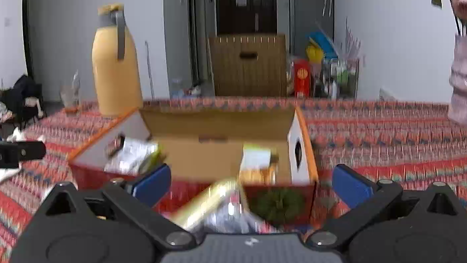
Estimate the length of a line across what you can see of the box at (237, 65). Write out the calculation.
Real size ≈ 37.9 cm
Edge pixels: (211, 65), (286, 65)
Apparent size = 286 - 211 = 75 px
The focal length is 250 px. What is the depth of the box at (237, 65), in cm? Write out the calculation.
Depth = focal length × real size / apparent size = 250 × 37.9 / 75 = 126.3 cm
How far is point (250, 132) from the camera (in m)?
0.471
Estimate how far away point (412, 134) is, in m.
0.470
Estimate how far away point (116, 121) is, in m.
0.400
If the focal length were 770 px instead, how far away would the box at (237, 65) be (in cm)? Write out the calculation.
Depth = focal length × real size / apparent size = 770 × 37.9 / 75 = 389.1 cm
